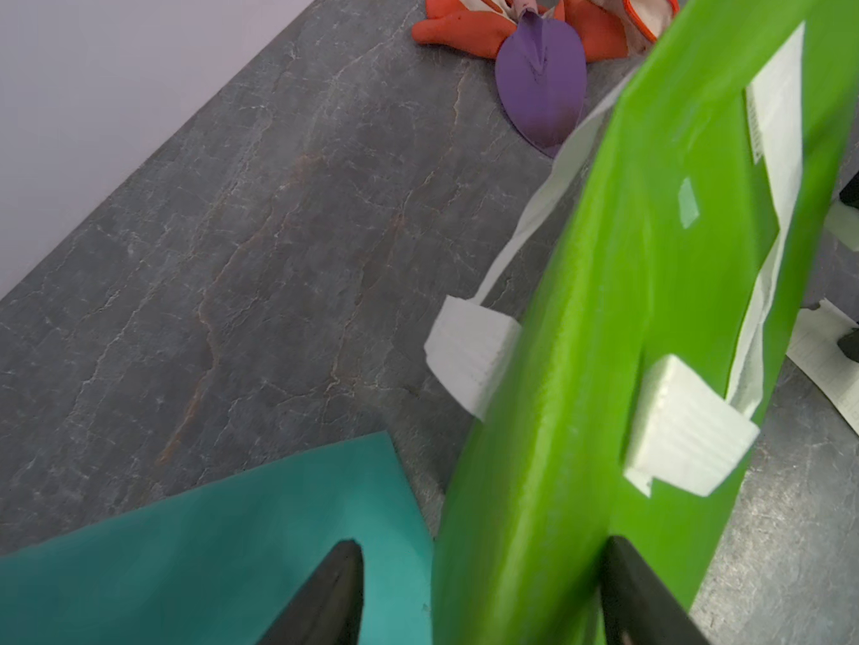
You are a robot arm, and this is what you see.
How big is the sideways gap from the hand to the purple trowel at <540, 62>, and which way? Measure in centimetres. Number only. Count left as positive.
-5.4
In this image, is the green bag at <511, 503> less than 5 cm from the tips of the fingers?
yes
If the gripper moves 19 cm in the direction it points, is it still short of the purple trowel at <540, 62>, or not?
yes
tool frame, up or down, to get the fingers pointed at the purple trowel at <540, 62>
up
